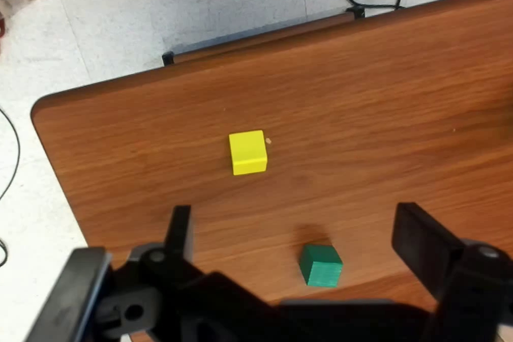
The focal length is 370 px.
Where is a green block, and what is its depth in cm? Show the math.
Position in the image: (321, 263)
Edges: (299, 264), (342, 267)
Apparent size = sqrt((342 - 299)^2 + (267 - 264)^2) = 43 px
Actual size: about 4.3 cm
Depth = focal length * actual size / apparent size = 370 * 4.3 / 43 = 37.0 cm
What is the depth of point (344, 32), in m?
0.310
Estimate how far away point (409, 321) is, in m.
0.087
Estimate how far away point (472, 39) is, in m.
0.315
